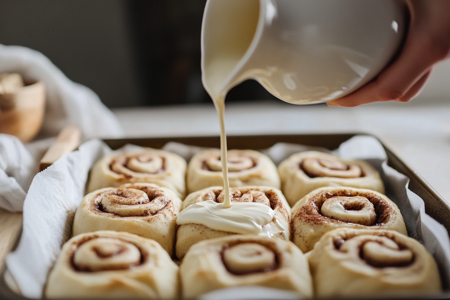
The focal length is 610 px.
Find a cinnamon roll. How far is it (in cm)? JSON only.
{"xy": [372, 265], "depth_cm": 37.9}
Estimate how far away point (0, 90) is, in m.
0.56
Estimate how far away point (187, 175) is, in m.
0.54
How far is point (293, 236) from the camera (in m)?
0.45
